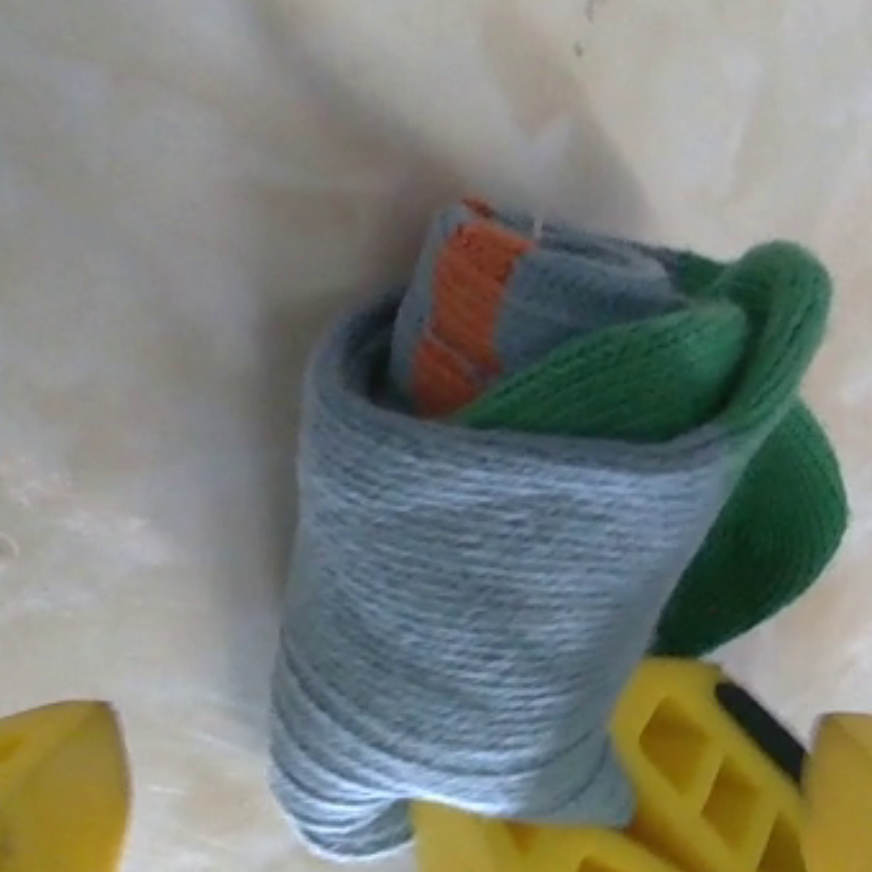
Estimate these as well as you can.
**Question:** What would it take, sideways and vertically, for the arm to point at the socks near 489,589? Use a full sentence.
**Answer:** The end effector points straight at the socks near 489,589 after shifting 0.3 centimeters right and 0.6 centimeters up.

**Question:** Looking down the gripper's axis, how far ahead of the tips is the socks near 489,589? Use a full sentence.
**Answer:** The remaining forward travel before the fingers are even with the socks near 489,589 is 1.8 centimeters.

